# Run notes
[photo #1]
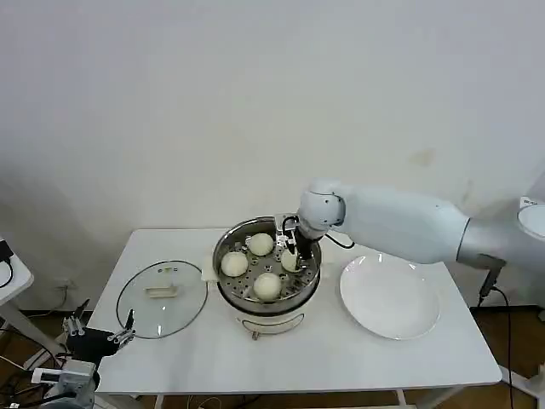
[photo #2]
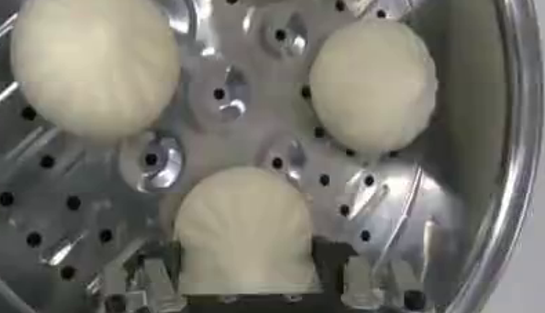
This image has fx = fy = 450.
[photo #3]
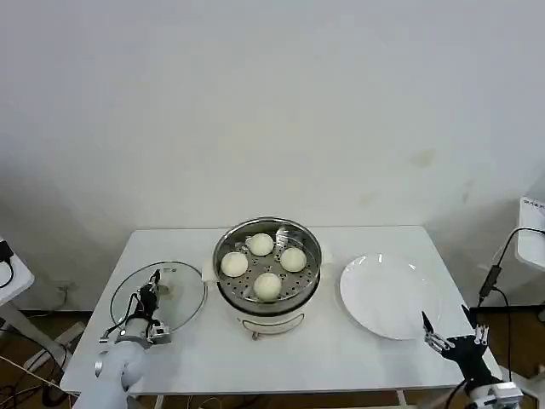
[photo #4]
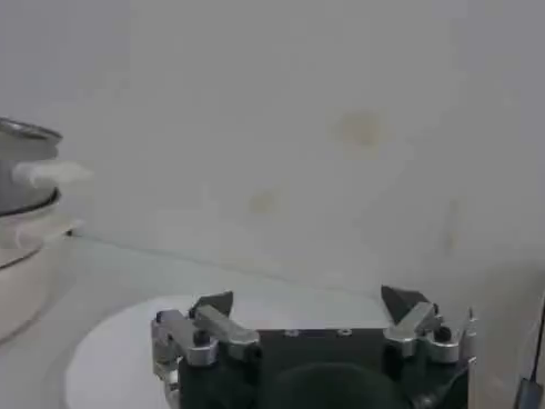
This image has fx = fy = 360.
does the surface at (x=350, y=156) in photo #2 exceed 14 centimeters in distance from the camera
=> Yes.
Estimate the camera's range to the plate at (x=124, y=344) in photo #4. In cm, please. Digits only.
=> 41.2
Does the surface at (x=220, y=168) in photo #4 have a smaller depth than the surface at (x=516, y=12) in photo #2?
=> No.
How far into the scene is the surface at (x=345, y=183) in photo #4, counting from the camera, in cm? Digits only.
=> 66.5
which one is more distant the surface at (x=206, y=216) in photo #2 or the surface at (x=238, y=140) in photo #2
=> surface at (x=238, y=140) in photo #2
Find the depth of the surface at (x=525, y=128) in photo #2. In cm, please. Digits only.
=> 22.5
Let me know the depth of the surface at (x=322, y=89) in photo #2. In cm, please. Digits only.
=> 25.0
